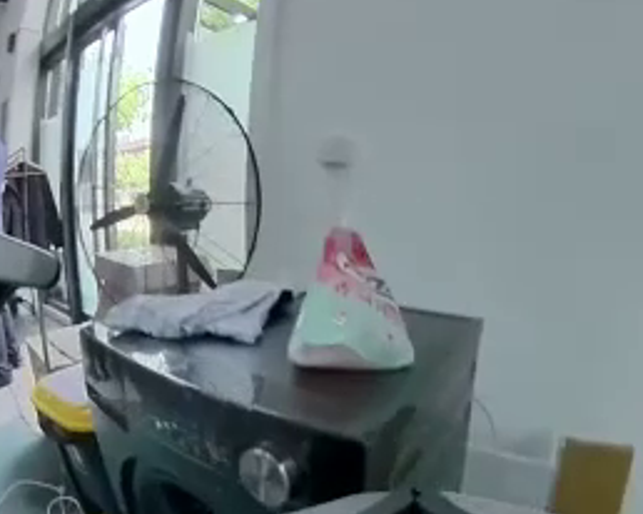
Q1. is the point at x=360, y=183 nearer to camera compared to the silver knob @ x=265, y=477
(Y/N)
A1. N

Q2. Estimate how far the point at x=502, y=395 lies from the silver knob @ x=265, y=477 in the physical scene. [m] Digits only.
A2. 0.811

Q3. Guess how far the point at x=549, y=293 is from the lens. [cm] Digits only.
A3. 82.5

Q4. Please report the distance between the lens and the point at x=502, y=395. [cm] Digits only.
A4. 90.4

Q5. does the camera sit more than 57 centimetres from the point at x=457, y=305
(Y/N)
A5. Y

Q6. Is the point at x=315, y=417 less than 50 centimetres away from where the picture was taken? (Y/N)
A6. Y

